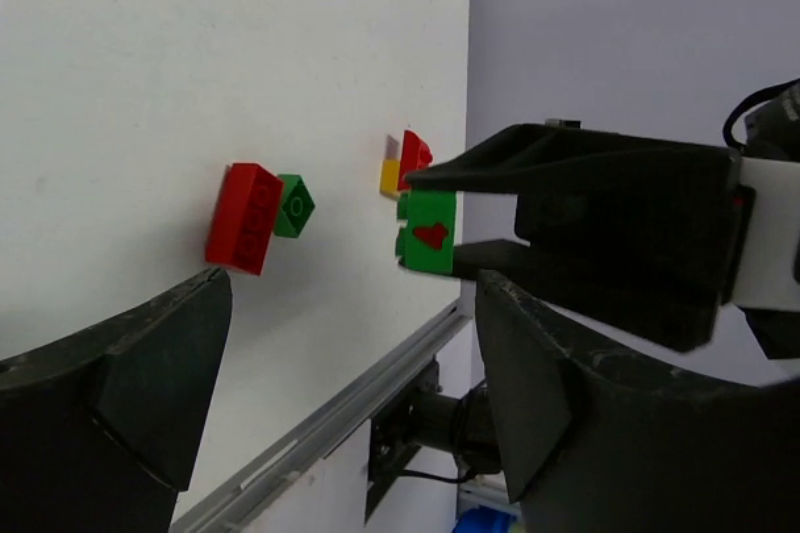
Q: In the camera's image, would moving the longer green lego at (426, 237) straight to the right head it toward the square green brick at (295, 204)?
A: No
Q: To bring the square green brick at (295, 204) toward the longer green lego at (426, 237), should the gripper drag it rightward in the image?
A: Yes
